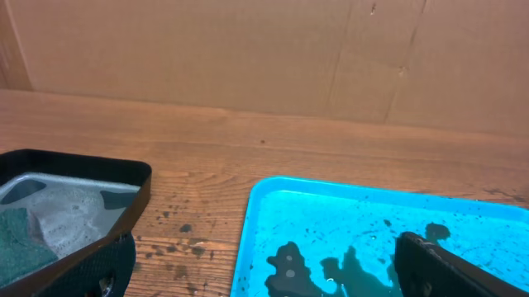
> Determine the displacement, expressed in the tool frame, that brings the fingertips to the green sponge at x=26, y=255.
left 8.0 in, down 4.3 in, forward 3.7 in
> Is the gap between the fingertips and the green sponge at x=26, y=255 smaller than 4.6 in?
no
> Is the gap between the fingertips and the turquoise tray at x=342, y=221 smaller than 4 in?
no
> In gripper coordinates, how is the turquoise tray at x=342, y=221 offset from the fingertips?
right 3.8 in, down 6.1 in, forward 7.5 in
